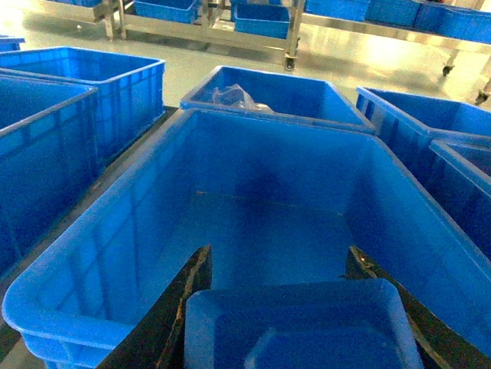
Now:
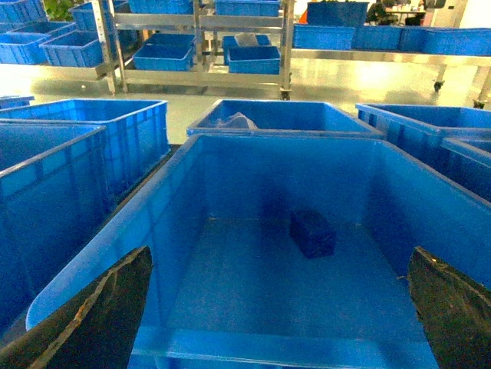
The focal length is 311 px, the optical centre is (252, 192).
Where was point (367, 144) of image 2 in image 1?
[358, 138]
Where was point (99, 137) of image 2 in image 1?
[90, 99]
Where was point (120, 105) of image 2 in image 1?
[115, 60]
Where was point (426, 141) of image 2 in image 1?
[416, 140]
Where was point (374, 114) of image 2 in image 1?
[372, 102]
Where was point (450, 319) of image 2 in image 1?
on the gripper
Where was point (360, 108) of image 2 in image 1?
[360, 92]
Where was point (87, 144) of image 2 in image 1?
[77, 107]
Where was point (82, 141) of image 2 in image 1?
[72, 104]
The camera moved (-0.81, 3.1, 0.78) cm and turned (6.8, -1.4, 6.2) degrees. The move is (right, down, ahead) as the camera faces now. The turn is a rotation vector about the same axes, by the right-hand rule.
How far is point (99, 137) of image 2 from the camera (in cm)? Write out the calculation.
Match in image 1: (90, 99)
Lens distortion: small
Without the rotation = (90, 99) rotated by (-6.8, 1.4, -6.2) degrees = (97, 156)
Disparity in y = 156 - 137 = 19 px
Pixels from centre = 156 - 192 = -36 px
Depth = (focal length * move down - pixels from centre * move ahead) / disparity = (311 * 3.1 - (-36) * 0.78) / 19 = (964.1 - (-28.08)) / 19 = 992.18 / 19 = 52.2 cm
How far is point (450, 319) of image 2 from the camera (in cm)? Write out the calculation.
Match in image 1: it moves with the camera, so can't triangulate
Depth by eye: about 8.1 cm
